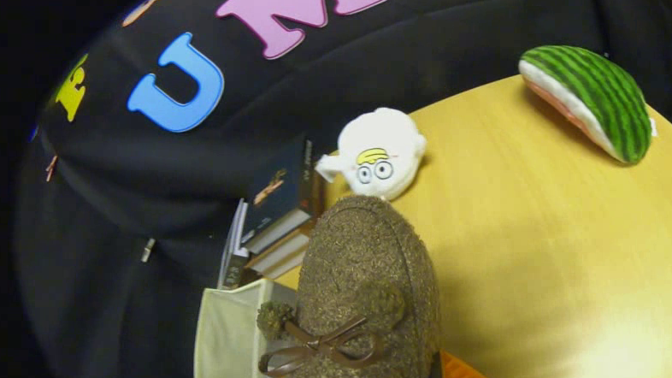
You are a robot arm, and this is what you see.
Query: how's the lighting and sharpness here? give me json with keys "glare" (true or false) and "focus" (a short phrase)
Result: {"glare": true, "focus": "slightly soft"}
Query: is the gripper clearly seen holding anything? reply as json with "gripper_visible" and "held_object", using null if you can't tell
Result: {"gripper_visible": false, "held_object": null}
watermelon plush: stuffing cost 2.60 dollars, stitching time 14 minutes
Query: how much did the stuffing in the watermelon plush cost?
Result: 2.60 dollars
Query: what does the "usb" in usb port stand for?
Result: universal serial bus
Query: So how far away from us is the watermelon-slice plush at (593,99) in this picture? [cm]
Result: 22.0
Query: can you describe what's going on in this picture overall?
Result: a light wooden table holds a watermelon slice plush, a round white plush with a face, some books, a cream container and a fuzzy brown shoe-like item with a bow. behind it is a black fabric backdrop with colorful letters on it, and the whole view is tilted.
